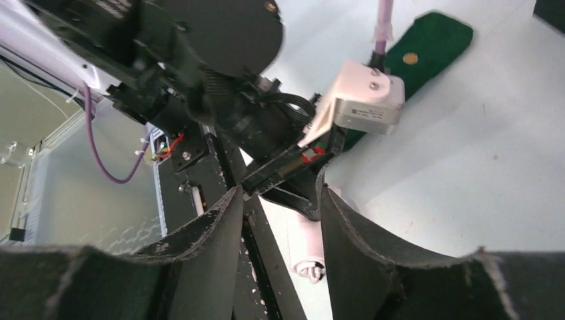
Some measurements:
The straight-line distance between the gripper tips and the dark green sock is thirty-three centimetres.
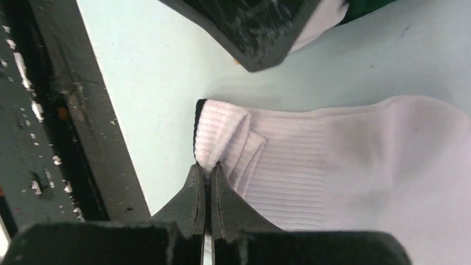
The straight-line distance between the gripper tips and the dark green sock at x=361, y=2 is eleven centimetres.
